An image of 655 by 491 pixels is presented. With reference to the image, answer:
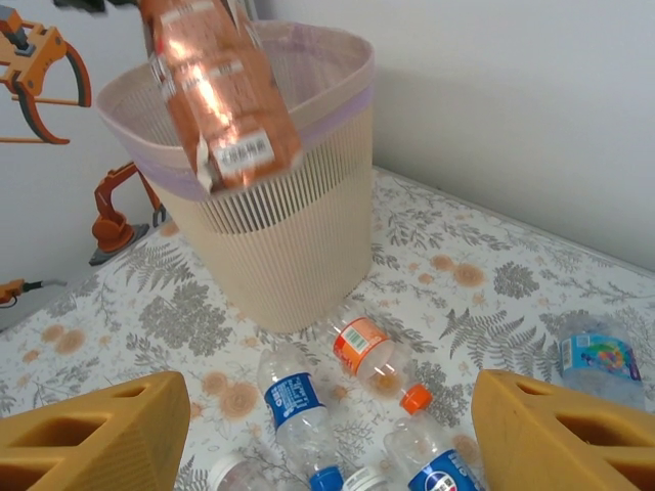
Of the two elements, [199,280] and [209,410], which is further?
[199,280]

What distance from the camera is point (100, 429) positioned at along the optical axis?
0.218ft

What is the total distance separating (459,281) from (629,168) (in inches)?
9.92

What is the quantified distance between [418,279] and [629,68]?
343mm

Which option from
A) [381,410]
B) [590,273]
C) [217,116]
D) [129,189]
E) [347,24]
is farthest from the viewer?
[129,189]

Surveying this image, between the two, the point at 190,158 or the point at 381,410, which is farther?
the point at 381,410

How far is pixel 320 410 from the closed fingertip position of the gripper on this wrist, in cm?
34.3

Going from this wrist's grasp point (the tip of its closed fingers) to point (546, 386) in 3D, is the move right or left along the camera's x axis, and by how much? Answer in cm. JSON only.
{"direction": "right", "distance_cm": 4.4}

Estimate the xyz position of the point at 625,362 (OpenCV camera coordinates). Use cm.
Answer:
(29.4, 11.7, 39.5)

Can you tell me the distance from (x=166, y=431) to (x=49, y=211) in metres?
0.711

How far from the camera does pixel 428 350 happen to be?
487mm

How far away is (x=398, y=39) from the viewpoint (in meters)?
0.620

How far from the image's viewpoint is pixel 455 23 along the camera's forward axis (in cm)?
54.5

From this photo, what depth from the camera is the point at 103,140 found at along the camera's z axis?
2.184 feet

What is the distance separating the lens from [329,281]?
498mm

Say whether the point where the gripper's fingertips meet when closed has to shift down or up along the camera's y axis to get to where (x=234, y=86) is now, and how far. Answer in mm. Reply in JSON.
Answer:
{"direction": "up", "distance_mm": 109}

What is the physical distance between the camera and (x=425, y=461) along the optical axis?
1.157 ft

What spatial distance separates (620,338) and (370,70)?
0.413 metres

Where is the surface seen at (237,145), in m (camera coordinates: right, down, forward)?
(-0.043, -0.047, 0.192)

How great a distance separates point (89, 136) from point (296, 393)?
0.536 meters

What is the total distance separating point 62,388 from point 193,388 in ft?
0.598

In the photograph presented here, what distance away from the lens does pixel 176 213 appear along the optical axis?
36.9 cm

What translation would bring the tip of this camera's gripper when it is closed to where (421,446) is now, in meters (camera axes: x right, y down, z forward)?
(0.083, 0.148, 0.267)

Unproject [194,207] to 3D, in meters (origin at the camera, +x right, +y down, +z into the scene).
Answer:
(-0.116, -0.033, 0.350)

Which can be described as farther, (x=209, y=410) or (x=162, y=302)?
(x=162, y=302)

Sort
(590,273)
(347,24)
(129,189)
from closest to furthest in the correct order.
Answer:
1. (590,273)
2. (347,24)
3. (129,189)

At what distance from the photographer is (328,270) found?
48.2 centimetres
